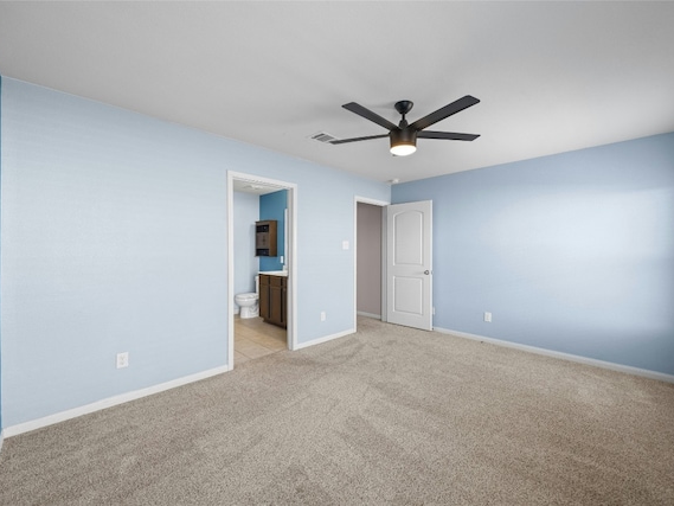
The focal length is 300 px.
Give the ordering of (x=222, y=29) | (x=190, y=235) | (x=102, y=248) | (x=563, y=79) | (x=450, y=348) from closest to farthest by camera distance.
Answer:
(x=222, y=29), (x=563, y=79), (x=102, y=248), (x=190, y=235), (x=450, y=348)

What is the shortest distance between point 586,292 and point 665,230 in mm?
920

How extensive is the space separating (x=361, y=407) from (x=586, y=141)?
3594 mm

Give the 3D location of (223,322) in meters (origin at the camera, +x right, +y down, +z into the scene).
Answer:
(-1.18, 0.73, 3.22)

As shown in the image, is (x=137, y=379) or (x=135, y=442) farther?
(x=137, y=379)

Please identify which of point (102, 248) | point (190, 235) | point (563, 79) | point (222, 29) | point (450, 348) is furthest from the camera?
point (450, 348)

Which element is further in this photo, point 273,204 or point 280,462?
point 273,204

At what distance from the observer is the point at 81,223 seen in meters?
2.42

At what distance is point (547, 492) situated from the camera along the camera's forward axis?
5.17 feet

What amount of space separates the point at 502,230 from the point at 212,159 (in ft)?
12.2

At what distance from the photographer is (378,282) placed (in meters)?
5.72

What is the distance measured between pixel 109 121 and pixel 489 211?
4361 mm

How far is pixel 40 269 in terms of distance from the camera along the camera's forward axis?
2246 mm

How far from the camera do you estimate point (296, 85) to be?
2207mm

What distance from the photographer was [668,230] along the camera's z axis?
2897 millimetres

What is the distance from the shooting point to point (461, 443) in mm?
1999

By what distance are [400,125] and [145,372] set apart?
300 cm

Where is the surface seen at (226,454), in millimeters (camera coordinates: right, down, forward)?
(-688, 1269, 1937)

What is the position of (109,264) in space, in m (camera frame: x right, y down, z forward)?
(-1.84, 0.10, 2.54)

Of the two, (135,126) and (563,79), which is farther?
(135,126)

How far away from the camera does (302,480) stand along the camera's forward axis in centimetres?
171

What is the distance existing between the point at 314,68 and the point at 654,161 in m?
3.54

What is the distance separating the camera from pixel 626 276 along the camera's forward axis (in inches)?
123
